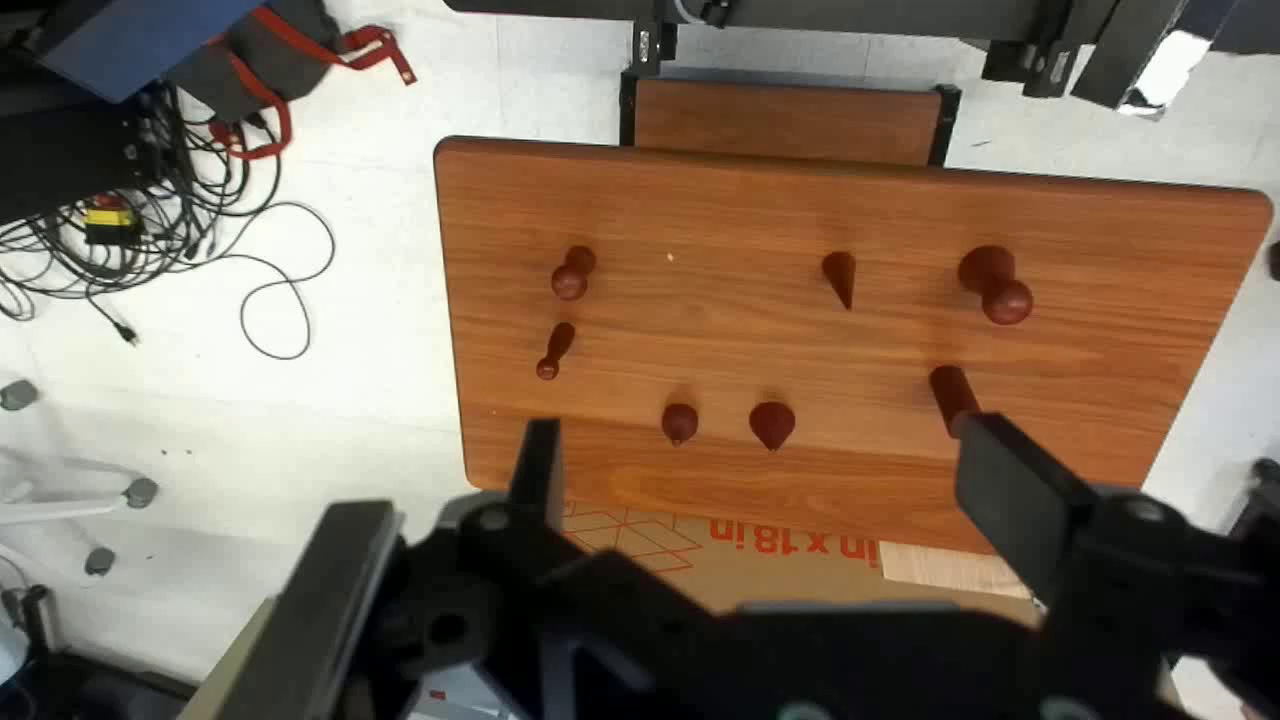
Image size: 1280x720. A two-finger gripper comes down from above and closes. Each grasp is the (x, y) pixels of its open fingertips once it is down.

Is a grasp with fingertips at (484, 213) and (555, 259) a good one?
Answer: No

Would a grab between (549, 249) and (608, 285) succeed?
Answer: Yes

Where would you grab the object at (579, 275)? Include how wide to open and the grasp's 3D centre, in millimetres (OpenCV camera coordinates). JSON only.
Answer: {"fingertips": [[539, 257], [613, 287]], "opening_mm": 61, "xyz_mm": [-49, -68, 560]}

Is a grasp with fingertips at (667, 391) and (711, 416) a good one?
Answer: No

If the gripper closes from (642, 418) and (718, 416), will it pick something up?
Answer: Yes

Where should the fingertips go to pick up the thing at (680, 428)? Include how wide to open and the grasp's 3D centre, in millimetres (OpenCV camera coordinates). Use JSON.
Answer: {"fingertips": [[642, 417], [718, 420]], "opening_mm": 69, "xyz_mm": [35, 52, 656]}

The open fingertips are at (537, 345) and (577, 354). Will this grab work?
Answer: Yes

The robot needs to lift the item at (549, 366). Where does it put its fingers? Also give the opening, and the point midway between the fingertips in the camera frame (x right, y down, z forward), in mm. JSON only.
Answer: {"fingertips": [[537, 341], [578, 356]], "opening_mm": 37, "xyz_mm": [-70, -10, 624]}

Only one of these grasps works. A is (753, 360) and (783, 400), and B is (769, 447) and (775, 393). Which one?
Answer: B

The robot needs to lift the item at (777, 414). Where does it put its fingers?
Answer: [[731, 417], [811, 433]]

